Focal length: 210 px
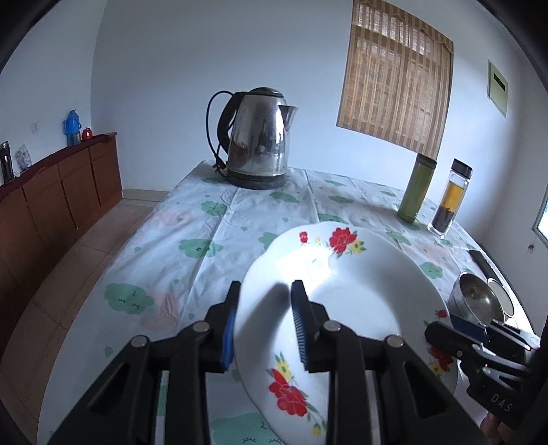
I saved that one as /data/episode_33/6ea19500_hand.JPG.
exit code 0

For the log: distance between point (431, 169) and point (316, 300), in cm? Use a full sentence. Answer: Measured point to point, point (431, 169) and point (316, 300) are 51 cm apart.
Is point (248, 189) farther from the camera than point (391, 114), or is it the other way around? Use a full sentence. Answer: Given point (248, 189) and point (391, 114), the farther one from the lens is point (391, 114).
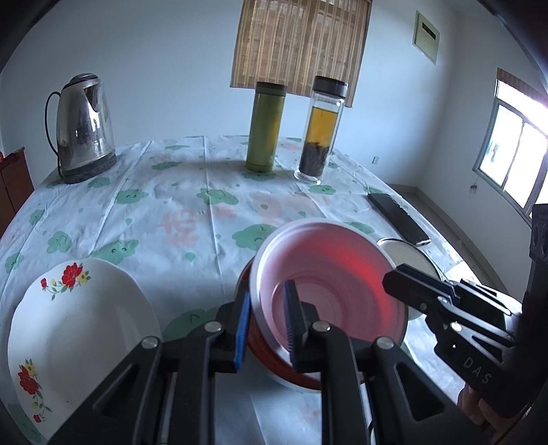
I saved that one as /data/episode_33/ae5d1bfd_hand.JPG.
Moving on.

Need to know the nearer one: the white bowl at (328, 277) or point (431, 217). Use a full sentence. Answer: Looking at the white bowl at (328, 277) and point (431, 217), the camera sits closer to the white bowl at (328, 277).
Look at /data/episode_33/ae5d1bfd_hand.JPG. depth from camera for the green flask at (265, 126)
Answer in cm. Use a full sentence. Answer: Relative to the camera, the green flask at (265, 126) sits at a depth of 37 cm.
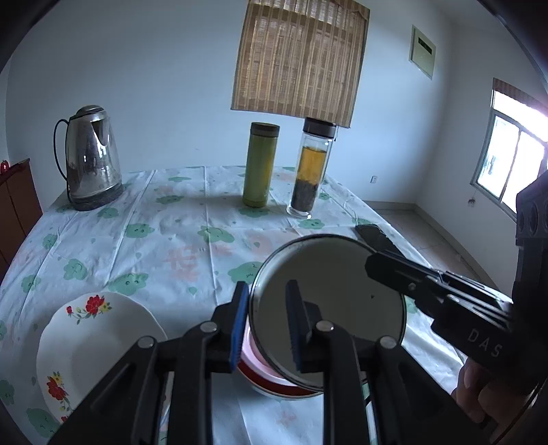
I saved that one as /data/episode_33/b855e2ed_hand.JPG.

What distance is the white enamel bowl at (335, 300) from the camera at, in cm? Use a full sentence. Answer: In camera coordinates, the white enamel bowl at (335, 300) has a depth of 14 cm.
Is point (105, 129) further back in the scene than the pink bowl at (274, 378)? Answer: yes
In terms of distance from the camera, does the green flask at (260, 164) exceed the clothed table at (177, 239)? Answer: yes
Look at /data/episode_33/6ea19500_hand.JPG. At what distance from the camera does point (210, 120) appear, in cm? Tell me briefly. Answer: The camera is separated from point (210, 120) by 157 cm.
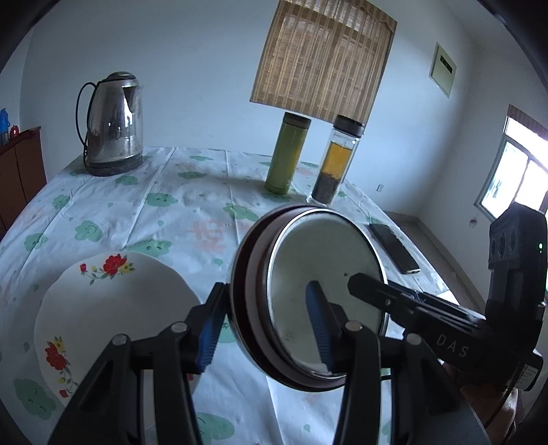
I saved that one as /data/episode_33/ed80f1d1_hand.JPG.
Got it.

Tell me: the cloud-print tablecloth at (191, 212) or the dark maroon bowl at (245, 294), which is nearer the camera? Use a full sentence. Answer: In the comparison between the cloud-print tablecloth at (191, 212) and the dark maroon bowl at (245, 294), the closer to the camera is the dark maroon bowl.
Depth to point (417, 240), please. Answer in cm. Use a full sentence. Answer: By my estimate, point (417, 240) is 239 cm from the camera.
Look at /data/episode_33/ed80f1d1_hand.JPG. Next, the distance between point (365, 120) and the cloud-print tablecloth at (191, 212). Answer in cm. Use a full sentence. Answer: The segment joining point (365, 120) and the cloud-print tablecloth at (191, 212) has a length of 212 cm.
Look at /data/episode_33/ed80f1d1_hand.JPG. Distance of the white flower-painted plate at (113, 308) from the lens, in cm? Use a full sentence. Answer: The white flower-painted plate at (113, 308) appears at a camera distance of 16 cm.
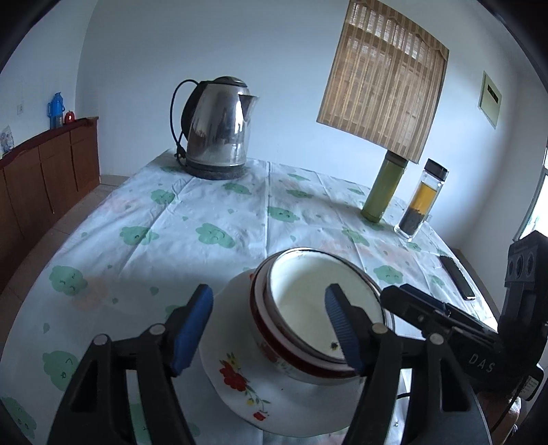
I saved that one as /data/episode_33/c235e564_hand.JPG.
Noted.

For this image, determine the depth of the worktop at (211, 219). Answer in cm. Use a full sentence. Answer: In this image, the depth of the worktop at (211, 219) is roughly 35 cm.
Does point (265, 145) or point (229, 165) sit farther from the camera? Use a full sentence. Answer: In this photo, of point (265, 145) and point (229, 165), the more distant one is point (265, 145).
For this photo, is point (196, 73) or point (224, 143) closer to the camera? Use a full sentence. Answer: Between point (196, 73) and point (224, 143), the one that comes first in depth is point (224, 143).
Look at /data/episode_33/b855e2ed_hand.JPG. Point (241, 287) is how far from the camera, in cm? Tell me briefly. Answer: Point (241, 287) appears at a camera distance of 11 cm.
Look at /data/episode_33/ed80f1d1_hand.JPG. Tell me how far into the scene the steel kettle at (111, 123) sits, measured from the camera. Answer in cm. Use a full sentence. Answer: The steel kettle at (111, 123) has a depth from the camera of 33 cm.
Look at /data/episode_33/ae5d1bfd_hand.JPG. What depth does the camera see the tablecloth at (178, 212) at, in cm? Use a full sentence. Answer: The distance from the camera to the tablecloth at (178, 212) comes out to 28 cm.
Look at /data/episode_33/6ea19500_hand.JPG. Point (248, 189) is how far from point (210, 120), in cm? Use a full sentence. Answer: The vector from point (210, 120) to point (248, 189) has a length of 145 cm.
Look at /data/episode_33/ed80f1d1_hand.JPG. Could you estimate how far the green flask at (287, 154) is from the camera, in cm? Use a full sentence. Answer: Measured from the camera, the green flask at (287, 154) is 43 cm away.
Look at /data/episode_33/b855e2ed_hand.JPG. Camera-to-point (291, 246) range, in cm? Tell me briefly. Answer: The camera is separated from point (291, 246) by 14 cm.
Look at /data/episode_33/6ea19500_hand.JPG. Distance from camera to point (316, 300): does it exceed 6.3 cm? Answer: yes
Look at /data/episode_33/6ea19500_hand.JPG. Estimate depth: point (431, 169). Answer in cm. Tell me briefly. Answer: The z-distance from the camera to point (431, 169) is 39 cm.
